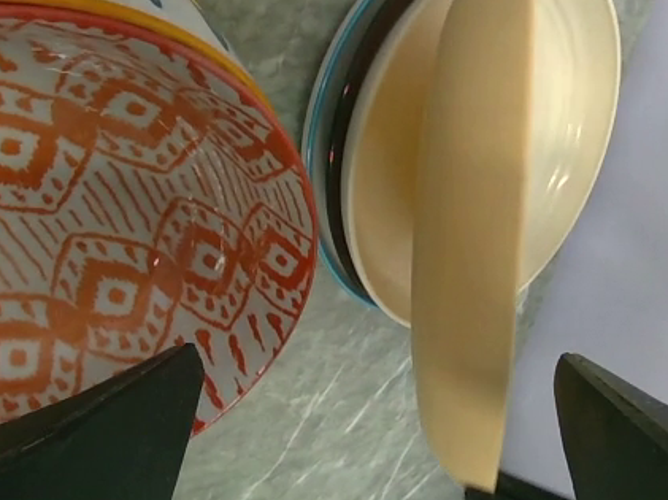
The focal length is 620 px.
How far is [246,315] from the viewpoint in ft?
0.571

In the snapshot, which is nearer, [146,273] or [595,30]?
[146,273]

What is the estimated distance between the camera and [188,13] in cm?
12.6

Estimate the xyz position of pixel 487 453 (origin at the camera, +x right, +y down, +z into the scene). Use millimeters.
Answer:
(45, 59, 175)

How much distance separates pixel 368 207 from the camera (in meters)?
0.284

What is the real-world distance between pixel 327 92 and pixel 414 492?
35.8 centimetres

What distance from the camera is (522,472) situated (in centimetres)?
56.6

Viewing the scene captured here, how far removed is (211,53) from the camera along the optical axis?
0.122 metres

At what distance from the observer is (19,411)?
16.8cm

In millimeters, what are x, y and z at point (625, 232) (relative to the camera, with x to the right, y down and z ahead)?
(242, -15, 494)

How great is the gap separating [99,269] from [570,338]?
1.498 feet

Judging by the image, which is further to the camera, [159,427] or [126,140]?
[126,140]

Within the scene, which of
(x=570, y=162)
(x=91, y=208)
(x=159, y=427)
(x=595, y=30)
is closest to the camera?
(x=159, y=427)

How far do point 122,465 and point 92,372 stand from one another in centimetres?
7.5

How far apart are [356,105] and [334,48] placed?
1.06 inches

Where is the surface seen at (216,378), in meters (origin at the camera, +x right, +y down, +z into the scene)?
(-0.032, 0.036, 0.175)

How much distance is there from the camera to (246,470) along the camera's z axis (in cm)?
35.9

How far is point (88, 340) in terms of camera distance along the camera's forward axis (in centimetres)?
18.2

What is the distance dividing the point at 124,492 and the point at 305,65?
0.210 metres

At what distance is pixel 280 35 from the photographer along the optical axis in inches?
10.51

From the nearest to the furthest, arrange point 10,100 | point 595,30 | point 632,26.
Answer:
1. point 10,100
2. point 595,30
3. point 632,26

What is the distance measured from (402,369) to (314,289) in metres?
0.112

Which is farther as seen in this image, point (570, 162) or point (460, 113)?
point (570, 162)
